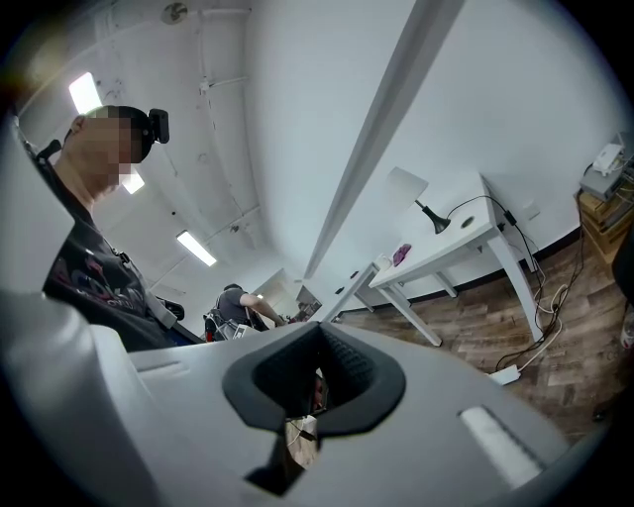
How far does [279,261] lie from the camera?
4058 millimetres

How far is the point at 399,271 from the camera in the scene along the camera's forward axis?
0.701 meters

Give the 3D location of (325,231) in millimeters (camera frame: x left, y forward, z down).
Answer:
(-69, 1939, -237)

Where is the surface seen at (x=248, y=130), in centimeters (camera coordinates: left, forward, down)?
(98.0, 159.4, -162.4)

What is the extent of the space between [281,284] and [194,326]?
283.6 cm

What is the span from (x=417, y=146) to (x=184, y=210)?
297.2 centimetres

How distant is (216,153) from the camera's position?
5.354 ft

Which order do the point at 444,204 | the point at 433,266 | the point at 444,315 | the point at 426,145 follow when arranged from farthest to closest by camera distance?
the point at 444,315 → the point at 444,204 → the point at 426,145 → the point at 433,266

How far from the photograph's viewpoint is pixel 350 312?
3.314 m

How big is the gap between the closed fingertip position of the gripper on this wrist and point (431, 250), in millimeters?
656

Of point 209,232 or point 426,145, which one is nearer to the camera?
point 426,145

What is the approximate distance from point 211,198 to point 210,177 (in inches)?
15.35

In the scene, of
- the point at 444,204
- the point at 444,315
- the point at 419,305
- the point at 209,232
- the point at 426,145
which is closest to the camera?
the point at 426,145

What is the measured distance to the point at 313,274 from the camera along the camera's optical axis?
11.384ft

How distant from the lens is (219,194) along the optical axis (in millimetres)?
2161

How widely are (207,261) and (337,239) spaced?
8.175 ft

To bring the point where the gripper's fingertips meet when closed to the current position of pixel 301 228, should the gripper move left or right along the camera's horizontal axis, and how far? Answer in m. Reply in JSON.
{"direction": "left", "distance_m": 0.266}

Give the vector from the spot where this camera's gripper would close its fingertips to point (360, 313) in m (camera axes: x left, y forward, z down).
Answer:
(-0.798, 2.662, 1.220)

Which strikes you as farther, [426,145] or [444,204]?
[444,204]

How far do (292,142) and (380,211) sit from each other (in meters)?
1.064

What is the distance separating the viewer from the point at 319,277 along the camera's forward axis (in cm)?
333.8

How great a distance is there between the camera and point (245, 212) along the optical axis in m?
2.824

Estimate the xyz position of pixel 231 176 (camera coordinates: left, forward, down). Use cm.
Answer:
(140.8, 202.5, -115.1)

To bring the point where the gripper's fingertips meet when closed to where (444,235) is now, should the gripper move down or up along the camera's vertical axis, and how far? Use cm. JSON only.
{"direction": "up", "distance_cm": 11.3}

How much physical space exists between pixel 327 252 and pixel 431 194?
1.715 meters

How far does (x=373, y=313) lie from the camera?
7.558 ft

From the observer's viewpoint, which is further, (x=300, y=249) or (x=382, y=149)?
(x=300, y=249)
